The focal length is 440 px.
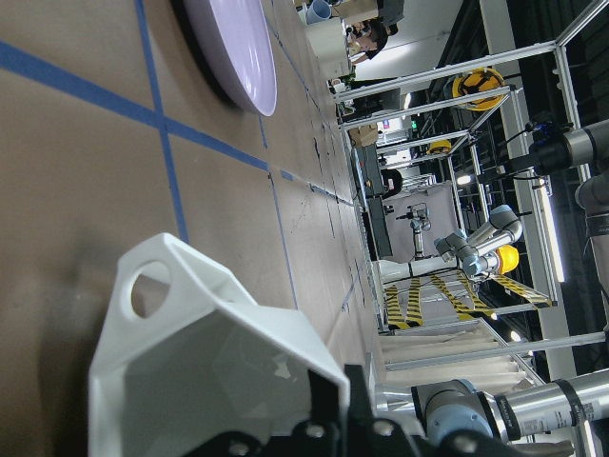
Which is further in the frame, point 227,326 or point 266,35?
point 266,35

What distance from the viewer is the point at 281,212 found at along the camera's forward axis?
1.637 feet

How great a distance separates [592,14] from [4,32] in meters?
1.850

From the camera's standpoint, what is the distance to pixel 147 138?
0.741ft

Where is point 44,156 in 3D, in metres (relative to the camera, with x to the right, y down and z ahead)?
(-0.091, -0.025, 0.151)

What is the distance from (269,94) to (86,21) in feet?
0.855

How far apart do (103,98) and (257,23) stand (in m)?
0.316

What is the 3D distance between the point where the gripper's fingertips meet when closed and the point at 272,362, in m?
0.030

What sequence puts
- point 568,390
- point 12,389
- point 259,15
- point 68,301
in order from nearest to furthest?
point 12,389, point 68,301, point 259,15, point 568,390

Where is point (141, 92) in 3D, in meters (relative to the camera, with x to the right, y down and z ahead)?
(-0.087, -0.070, 0.228)

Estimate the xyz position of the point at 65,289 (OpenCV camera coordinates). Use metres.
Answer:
(-0.083, 0.021, 0.149)

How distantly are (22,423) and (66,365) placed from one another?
22 millimetres

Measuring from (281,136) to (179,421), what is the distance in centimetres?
46.4

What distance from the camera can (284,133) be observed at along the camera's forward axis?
0.608 m

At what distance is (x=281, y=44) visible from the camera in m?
0.739

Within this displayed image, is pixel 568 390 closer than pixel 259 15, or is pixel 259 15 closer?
pixel 259 15

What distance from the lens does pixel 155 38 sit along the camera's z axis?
25.7 cm

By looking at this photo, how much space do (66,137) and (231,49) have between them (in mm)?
278

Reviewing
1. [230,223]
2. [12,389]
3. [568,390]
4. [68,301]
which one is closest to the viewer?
[12,389]

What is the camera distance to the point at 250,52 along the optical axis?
0.456 meters

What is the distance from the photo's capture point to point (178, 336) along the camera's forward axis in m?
0.143

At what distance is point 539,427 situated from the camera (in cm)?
85.5

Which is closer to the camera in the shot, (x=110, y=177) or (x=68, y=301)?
(x=68, y=301)

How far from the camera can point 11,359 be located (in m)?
0.124

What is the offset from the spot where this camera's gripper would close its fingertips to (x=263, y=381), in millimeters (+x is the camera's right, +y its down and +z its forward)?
(-30, 4, 19)

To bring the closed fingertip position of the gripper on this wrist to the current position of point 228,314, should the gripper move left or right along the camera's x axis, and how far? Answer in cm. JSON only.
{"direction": "left", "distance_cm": 3.6}

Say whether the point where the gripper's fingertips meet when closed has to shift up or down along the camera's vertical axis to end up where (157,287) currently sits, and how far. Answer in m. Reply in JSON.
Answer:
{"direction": "up", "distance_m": 0.033}
